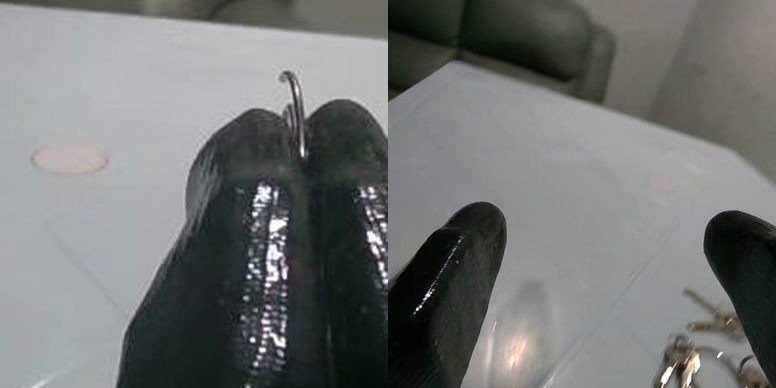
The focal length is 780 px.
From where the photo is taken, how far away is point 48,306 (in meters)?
0.371

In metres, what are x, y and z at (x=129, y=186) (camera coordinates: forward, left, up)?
(0.483, 0.040, 0.005)

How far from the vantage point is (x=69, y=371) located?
1.090ft

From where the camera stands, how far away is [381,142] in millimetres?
88

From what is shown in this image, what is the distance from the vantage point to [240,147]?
0.084 metres

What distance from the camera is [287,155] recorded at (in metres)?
0.084

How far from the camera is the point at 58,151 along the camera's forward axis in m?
0.521

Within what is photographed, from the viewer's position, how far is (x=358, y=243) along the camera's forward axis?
7.0 cm

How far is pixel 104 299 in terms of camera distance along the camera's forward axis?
0.379 m

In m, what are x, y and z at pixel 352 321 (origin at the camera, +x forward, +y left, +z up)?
(0.066, -0.013, -0.010)

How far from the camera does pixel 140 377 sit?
64 millimetres

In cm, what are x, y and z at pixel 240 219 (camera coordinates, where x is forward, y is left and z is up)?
(7.1, -0.4, -0.2)
